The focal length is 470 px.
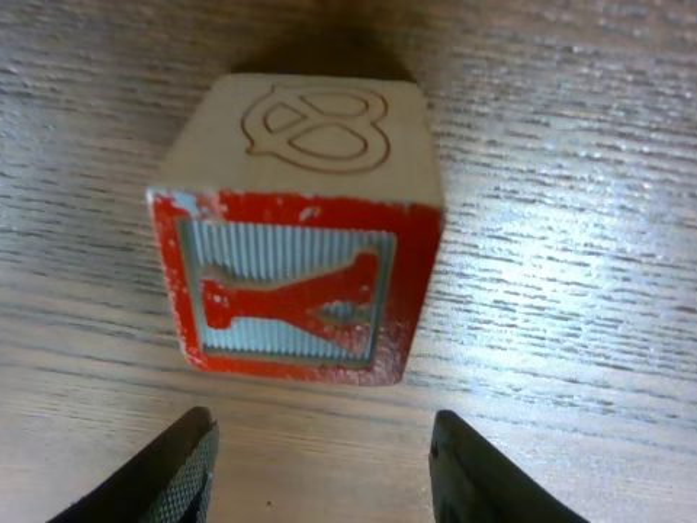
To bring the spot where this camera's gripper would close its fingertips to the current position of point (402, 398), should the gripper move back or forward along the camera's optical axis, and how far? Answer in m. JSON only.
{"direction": "forward", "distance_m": 0.026}

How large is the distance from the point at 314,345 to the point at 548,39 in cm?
5.1

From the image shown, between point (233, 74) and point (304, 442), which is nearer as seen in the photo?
point (233, 74)

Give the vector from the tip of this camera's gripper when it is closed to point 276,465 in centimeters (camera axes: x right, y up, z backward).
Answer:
(-1.7, -3.0, -5.4)

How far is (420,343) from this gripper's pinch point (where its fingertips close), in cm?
3.0

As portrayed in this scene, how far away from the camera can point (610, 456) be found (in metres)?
0.134

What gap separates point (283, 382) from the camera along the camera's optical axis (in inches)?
4.68

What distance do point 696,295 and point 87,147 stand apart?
115 mm

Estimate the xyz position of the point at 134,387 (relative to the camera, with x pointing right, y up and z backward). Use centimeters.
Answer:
(-5.8, -3.4, -12.3)

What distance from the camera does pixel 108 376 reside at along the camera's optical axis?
0.396ft

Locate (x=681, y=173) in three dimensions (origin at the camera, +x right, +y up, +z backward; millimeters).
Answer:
(52, 14, -77)

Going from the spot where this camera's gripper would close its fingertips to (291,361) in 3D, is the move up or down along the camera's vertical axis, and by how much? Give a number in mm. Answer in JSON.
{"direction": "up", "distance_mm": 22}

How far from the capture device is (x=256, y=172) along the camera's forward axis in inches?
1.90

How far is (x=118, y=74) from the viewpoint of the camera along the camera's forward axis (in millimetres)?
69

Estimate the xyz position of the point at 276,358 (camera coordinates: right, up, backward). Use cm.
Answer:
(-0.9, -1.3, -6.1)

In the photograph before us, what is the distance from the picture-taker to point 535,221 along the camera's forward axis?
8.4cm

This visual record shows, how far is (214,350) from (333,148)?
1.18 inches

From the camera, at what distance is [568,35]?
0.064m

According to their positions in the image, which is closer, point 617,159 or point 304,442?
point 617,159

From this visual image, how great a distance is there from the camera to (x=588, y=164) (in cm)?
7.6

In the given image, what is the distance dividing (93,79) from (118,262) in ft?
0.125

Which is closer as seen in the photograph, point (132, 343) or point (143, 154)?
point (143, 154)

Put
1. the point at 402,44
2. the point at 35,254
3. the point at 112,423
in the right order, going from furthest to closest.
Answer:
the point at 112,423 > the point at 35,254 > the point at 402,44

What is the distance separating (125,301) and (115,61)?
0.053 m

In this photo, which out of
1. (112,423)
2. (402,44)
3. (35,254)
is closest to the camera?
(402,44)

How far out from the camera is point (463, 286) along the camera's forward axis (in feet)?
0.311

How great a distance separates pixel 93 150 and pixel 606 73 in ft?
0.263
